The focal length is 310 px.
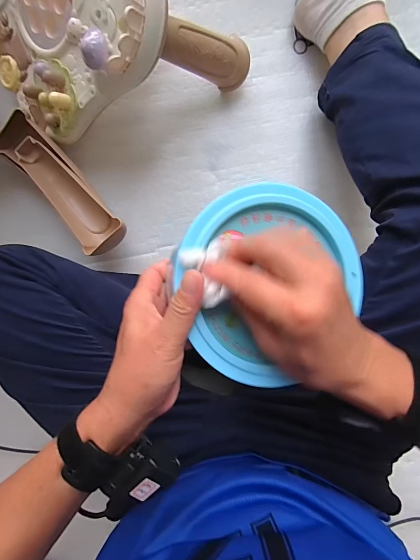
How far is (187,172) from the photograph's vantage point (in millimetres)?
537

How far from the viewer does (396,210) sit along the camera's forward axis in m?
0.34

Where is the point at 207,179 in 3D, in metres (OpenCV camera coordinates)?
(-0.004, -0.174, 0.535)

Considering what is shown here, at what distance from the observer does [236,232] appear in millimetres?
271

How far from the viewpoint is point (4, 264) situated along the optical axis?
0.37 meters

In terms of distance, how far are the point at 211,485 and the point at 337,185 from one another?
48.5 centimetres

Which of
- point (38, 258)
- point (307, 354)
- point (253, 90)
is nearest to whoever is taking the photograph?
point (307, 354)

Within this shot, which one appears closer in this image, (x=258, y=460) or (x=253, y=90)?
(x=258, y=460)

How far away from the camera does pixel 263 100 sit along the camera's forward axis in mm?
527

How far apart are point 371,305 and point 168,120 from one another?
429mm

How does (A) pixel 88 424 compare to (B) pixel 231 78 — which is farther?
(B) pixel 231 78

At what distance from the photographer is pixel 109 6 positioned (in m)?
0.35

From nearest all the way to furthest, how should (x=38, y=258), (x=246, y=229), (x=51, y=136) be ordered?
(x=246, y=229), (x=38, y=258), (x=51, y=136)

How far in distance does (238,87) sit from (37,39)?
0.983ft

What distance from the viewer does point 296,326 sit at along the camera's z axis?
0.19 m

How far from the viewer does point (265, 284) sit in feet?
0.68

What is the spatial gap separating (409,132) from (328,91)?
17.3 centimetres

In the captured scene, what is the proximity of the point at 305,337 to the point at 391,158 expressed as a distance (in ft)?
0.93

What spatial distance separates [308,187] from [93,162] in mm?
366

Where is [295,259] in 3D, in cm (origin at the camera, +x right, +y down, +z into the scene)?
(5.8, -1.4, 20.7)

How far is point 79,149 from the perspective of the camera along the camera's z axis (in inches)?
19.60

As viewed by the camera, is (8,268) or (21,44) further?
(21,44)

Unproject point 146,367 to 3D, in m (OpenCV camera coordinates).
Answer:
(-0.048, 0.065, 0.230)
